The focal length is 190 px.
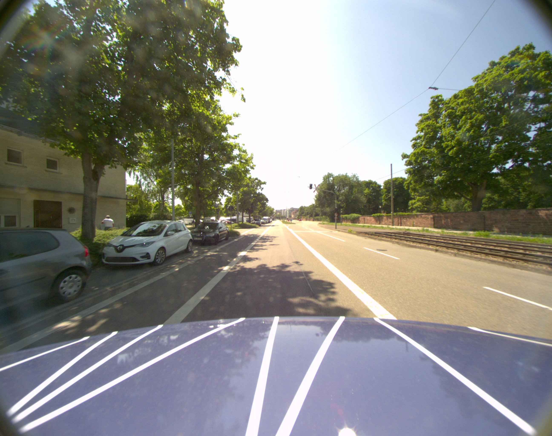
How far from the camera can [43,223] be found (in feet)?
38.3

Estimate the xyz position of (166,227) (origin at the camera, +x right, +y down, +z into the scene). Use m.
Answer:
(-4.46, 0.29, 7.86)

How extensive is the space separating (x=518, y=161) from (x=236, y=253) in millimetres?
27525

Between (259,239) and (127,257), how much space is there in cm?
1043

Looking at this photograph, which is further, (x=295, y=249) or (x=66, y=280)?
(x=295, y=249)

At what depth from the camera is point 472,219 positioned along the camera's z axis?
66.2ft

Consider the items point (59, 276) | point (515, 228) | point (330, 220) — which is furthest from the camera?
point (330, 220)

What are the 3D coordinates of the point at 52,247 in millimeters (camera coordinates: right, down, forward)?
(-4345, 535, 3755)

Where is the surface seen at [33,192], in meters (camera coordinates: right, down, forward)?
(-13.09, -1.48, 10.43)

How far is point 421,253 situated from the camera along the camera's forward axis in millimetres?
10276

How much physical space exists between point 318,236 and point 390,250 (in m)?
8.09

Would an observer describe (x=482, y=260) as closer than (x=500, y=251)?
Yes

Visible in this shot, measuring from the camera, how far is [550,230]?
1441 cm

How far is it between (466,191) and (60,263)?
31.7m

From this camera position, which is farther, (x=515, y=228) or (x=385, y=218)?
(x=385, y=218)

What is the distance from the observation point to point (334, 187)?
67.9 meters

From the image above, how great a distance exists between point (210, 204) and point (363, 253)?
34.8 meters

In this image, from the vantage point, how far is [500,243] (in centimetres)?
1250

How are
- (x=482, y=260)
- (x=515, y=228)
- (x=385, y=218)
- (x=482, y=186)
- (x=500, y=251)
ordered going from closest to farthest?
(x=482, y=260) → (x=500, y=251) → (x=515, y=228) → (x=482, y=186) → (x=385, y=218)

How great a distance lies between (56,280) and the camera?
11.8 ft

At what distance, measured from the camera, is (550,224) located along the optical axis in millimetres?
14480

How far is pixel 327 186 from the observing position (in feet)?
224

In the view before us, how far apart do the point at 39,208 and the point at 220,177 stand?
34.9 feet
